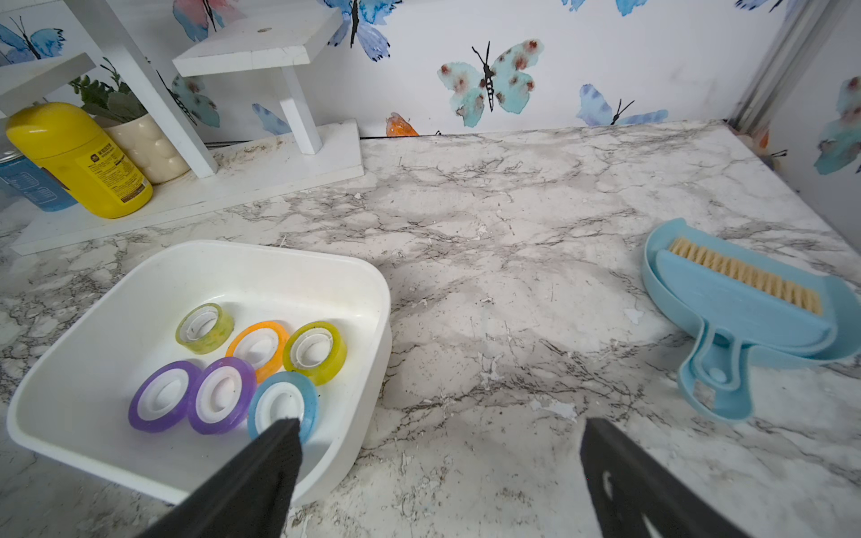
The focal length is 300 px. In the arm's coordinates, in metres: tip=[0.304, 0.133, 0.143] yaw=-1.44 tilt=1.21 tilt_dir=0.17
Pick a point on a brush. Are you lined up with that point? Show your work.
Brush: pixel (746, 297)
Spot straight below the gripper: (455, 502)
Offset right in the image: about 0.238 m
Offset up in the image: about 0.120 m
Image right, in the arm's axes = (cos(yaw), sin(yaw)) = (cos(-1.44), sin(-1.44)) = (0.130, -0.991)
Image up, in the arm's axes = (-sin(yaw), cos(yaw)) = (0.991, 0.130)
Move = offset right * image right + offset up * image up = 0.238 * (0.130, -0.991) + 0.120 * (0.991, 0.130) = (0.150, -0.220) m
New position = tip + move = (0.304, 0.133) + (0.150, -0.220) = (0.454, -0.087) m
Distance to move = sqrt(0.150^2 + (-0.220)^2) = 0.266 m
Lined up (within 0.02 m)? 0.266 >= 0.02, so no
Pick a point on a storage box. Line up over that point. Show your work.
Storage box: pixel (258, 252)
Spot straight below the gripper: (455, 502)
Offset right in the image: about -0.164 m
Offset up in the image: about 0.162 m
Image right, in the arm's axes = (cos(yaw), sin(yaw)) = (cos(-1.44), sin(-1.44)) = (0.130, -0.991)
Image up, in the arm's axes = (-sin(yaw), cos(yaw)) = (0.991, 0.130)
Move = offset right * image right + offset up * image up = -0.164 * (0.130, -0.991) + 0.162 * (0.991, 0.130) = (0.139, 0.184) m
New position = tip + move = (0.304, 0.133) + (0.139, 0.184) = (0.443, 0.317) m
Distance to move = sqrt(0.139^2 + 0.184^2) = 0.231 m
Lined up already (within 0.02 m)? 0.231 >= 0.02, so no
